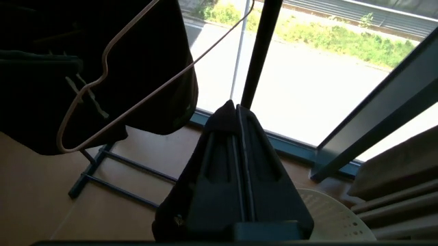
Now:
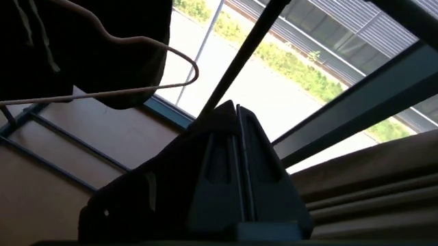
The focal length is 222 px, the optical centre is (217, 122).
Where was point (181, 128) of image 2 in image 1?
hidden
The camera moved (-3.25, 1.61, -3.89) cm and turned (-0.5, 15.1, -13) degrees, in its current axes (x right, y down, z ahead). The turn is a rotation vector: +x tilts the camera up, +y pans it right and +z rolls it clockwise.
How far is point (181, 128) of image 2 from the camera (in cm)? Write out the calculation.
Same point in image 1: hidden, so can't triangulate
Depth by eye ≈ 136.8 cm
